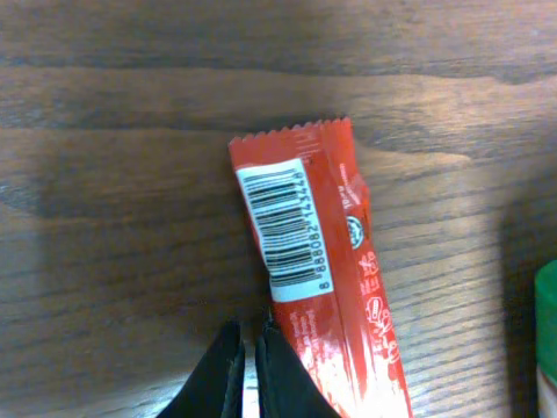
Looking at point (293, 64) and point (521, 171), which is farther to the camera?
point (521, 171)

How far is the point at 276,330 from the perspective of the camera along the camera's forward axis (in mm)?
87

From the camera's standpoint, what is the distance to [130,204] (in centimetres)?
8.7

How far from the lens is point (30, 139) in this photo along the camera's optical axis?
0.080 metres

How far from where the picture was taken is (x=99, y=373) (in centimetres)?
8.9

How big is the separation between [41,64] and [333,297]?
8.5 cm

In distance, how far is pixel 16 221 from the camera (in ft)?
0.265

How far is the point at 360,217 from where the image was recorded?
93mm

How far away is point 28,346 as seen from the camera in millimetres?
84

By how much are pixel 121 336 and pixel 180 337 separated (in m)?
0.014

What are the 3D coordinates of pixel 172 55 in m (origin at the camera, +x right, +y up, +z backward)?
(-0.025, 0.036, -0.087)

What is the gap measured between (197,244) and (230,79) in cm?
4.1

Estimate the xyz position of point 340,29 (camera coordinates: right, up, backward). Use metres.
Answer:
(0.016, 0.046, -0.097)

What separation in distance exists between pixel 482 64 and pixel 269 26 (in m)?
0.061

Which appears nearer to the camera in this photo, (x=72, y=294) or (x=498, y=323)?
(x=72, y=294)

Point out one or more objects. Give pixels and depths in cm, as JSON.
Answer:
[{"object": "red sachet", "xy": [319, 279], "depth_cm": 9.0}]

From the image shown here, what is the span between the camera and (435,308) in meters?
0.113
